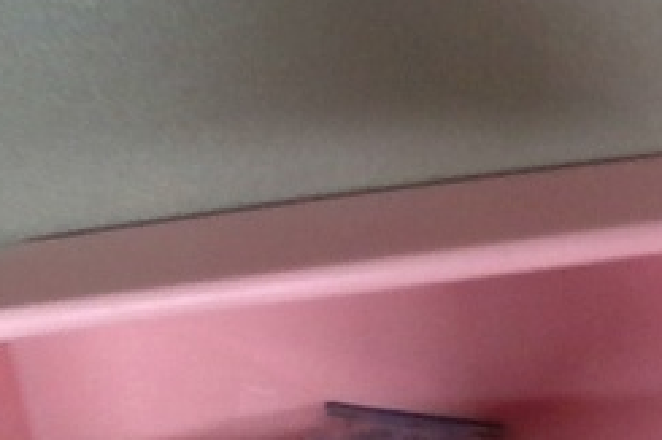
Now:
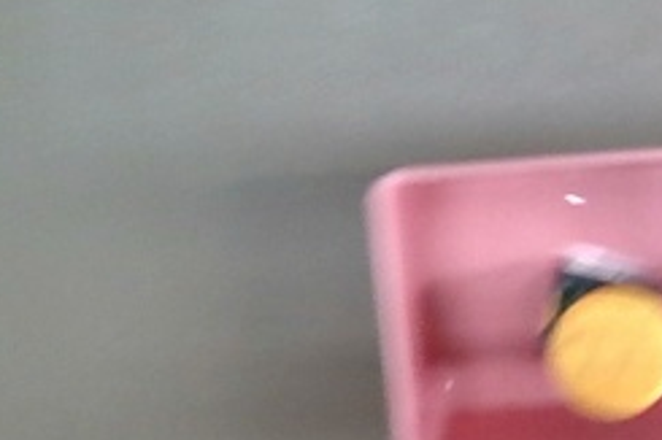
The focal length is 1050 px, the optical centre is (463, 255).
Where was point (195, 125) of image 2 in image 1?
out of view
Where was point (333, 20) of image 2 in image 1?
out of view
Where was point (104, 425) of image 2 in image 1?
out of view
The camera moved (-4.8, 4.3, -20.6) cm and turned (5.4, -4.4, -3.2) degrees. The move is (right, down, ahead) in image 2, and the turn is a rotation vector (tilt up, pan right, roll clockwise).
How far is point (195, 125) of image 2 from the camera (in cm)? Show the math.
In image 1: out of view, so can't triangulate
Estimated depth ≈ 38.7 cm
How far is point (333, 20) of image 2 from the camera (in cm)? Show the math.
In image 1: out of view, so can't triangulate
Estimated depth ≈ 37.9 cm
